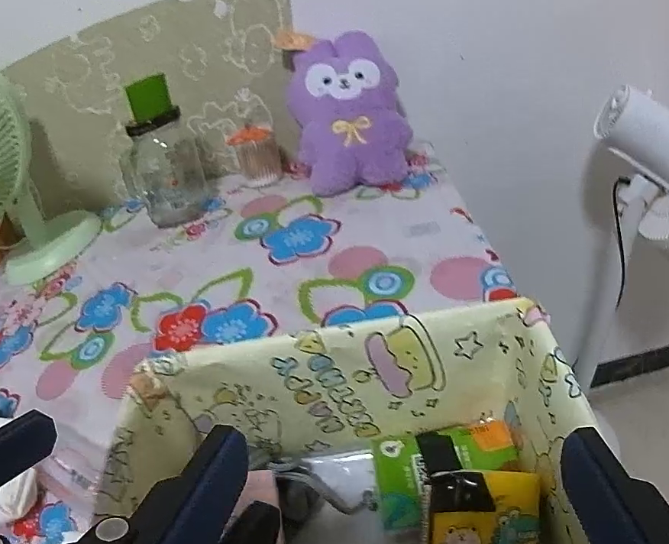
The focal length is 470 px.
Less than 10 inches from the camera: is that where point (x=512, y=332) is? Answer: yes
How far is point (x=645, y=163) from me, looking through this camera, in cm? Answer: 52.0 centimetres, roughly.
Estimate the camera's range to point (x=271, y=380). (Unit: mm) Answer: The camera is 215 millimetres from point (x=271, y=380).
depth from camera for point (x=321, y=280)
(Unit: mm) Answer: That's 412 millimetres.
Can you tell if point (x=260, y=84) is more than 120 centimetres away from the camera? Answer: no
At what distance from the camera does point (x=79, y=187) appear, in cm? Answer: It's about 67.6 centimetres away.
